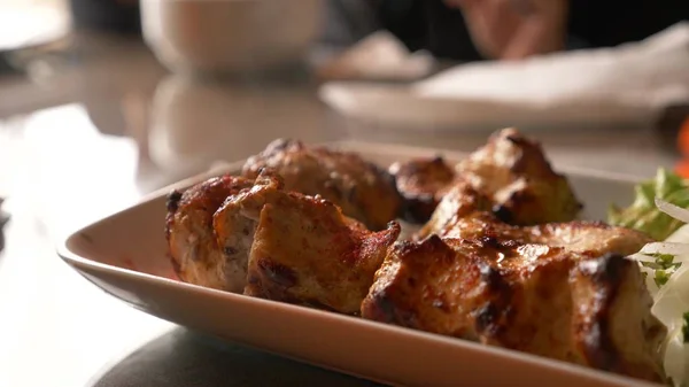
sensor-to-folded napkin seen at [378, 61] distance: 1.026 m
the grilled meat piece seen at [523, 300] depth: 0.372 m
